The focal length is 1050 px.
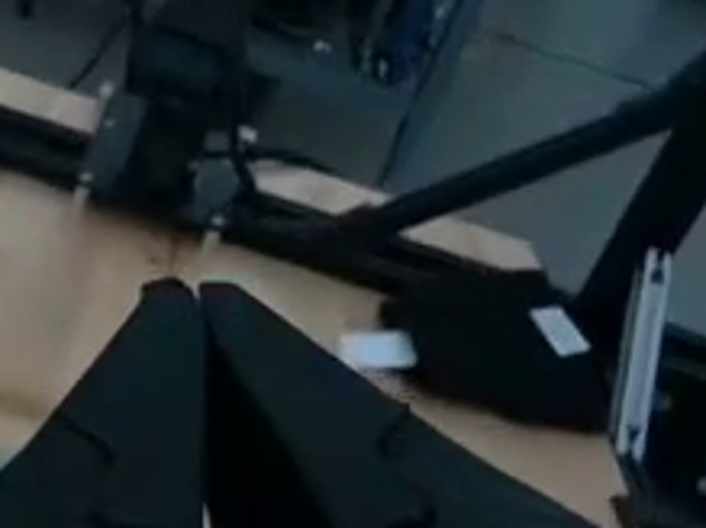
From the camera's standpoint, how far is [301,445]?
0.242ft

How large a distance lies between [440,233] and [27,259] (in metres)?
0.39

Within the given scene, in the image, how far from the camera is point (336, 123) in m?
3.20

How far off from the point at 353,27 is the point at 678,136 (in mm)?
2610

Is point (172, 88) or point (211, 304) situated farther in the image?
point (172, 88)

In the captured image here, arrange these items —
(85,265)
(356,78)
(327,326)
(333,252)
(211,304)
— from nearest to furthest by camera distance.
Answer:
1. (211,304)
2. (85,265)
3. (327,326)
4. (333,252)
5. (356,78)

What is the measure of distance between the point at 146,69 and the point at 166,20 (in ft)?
0.15

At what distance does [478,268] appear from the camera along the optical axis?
3.055 feet

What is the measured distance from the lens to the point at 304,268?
2.815ft

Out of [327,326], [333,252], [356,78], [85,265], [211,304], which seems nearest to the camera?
[211,304]

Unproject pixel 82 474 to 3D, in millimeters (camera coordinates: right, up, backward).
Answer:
(-17, -13, -65)

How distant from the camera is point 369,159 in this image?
3.07 m

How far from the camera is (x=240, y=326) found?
95 millimetres

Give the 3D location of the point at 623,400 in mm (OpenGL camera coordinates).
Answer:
(189, -97, -836)

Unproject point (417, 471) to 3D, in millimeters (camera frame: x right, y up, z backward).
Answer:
(4, -13, -72)

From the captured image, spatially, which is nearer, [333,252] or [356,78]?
[333,252]

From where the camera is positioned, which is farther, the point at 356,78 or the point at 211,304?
the point at 356,78

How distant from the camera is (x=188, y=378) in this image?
82mm

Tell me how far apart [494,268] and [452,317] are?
0.13 m

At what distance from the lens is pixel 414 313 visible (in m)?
0.82

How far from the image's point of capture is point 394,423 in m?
0.08

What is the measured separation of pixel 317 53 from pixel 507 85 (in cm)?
95.1

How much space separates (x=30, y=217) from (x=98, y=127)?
0.325 ft
